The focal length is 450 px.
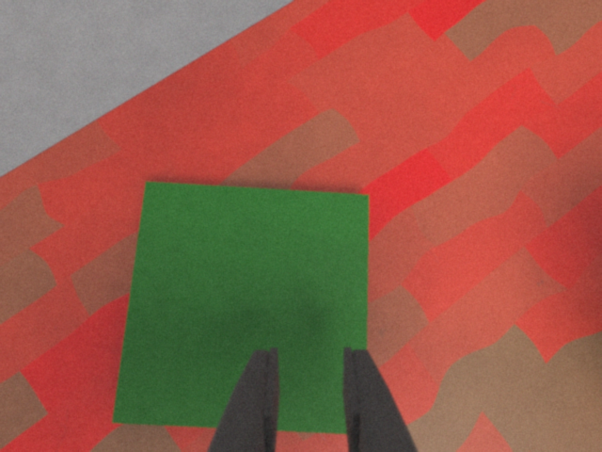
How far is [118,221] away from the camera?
0.582ft

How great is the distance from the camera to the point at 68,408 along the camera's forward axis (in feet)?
0.528

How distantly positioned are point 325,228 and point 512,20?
13.3cm

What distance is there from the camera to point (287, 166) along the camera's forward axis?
0.185 m

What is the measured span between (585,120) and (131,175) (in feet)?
0.633

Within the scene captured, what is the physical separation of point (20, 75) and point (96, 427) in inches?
43.99

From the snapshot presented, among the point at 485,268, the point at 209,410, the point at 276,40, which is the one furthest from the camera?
the point at 276,40

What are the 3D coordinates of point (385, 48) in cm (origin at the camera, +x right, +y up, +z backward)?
(3.7, 7.8, -20.0)

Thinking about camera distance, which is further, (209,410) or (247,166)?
(247,166)

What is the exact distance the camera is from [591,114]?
0.643 feet

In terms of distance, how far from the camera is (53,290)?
170mm

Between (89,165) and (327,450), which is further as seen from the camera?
(89,165)

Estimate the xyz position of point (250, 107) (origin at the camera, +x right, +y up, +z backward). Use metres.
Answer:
(-0.021, 0.050, -0.191)

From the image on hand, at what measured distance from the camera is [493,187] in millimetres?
186

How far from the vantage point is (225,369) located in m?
0.157

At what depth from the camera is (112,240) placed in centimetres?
17.6

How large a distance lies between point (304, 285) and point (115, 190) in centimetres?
8.5
